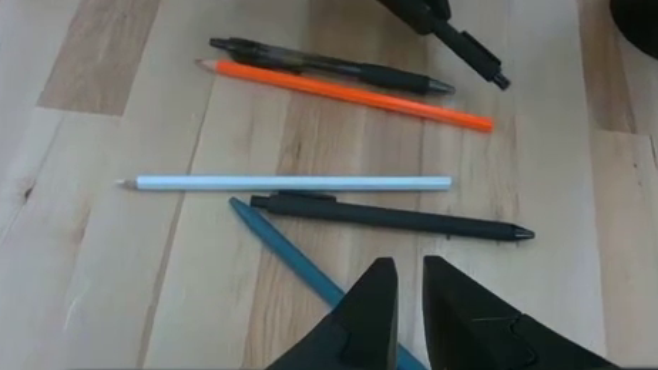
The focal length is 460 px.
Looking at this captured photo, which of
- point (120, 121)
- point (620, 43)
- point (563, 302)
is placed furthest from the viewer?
point (620, 43)

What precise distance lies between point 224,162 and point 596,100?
0.223 metres

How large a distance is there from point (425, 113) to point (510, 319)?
0.664 feet

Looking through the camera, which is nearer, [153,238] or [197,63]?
[153,238]

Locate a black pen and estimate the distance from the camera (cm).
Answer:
[329,67], 27.0 cm

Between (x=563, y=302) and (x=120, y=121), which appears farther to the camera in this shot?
(x=120, y=121)

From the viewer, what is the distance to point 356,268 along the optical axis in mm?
231

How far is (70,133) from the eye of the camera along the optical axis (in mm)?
257

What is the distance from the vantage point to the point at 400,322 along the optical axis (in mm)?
222

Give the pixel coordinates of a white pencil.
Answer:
[292,184]

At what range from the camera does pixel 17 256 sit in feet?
0.762

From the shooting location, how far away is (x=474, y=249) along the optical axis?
235 mm

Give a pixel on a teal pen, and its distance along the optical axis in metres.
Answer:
[299, 263], 0.226 metres

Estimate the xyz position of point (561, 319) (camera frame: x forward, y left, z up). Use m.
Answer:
(0.222, -0.117, -0.068)

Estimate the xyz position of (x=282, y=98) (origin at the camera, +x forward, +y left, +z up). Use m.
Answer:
(0.267, 0.026, 0.049)

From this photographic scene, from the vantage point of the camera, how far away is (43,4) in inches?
11.33

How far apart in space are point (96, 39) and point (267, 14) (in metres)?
0.100

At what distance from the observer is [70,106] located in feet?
0.863

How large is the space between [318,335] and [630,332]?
0.223 metres

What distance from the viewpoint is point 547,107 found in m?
0.267

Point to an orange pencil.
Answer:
(363, 93)
